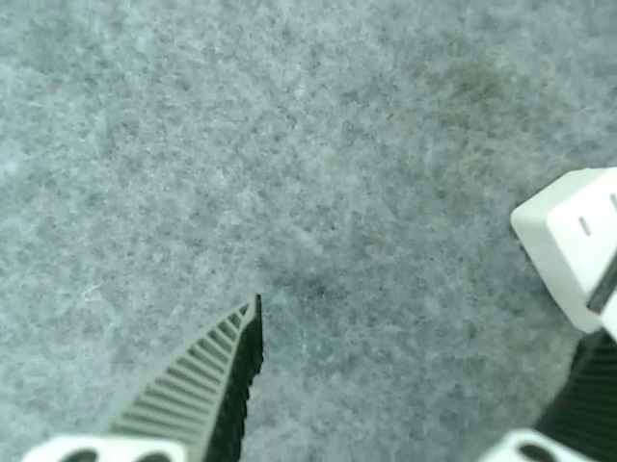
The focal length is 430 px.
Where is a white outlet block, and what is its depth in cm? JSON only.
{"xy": [564, 226], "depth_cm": 13.1}
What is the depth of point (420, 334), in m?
0.150
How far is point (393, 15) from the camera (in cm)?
14.0
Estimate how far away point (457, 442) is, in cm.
15.5
